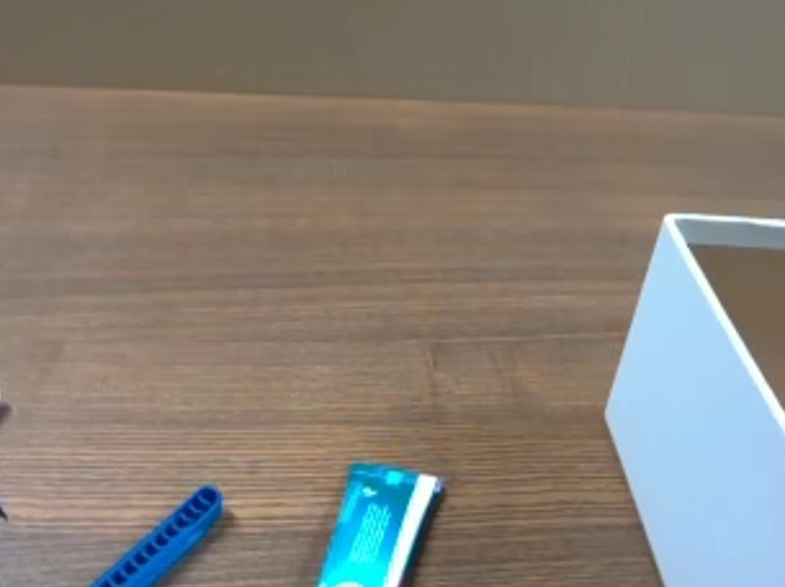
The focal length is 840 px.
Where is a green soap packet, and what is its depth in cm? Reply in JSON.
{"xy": [389, 495], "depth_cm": 29.9}
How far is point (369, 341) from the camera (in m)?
0.39
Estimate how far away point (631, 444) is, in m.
0.32
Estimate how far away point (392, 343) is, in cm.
38.4
